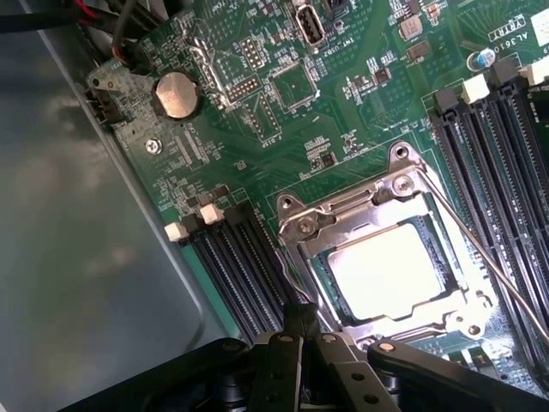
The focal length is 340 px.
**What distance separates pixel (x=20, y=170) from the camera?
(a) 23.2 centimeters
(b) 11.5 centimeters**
b

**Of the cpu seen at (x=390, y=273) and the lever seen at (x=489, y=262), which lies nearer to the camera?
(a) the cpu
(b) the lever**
b

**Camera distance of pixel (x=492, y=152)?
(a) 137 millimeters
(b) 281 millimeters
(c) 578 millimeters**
a

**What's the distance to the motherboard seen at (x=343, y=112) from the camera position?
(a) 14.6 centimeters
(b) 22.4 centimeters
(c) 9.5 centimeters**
a

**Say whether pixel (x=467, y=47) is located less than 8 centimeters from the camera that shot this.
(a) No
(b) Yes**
a

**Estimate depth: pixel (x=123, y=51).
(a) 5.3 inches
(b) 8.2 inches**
a

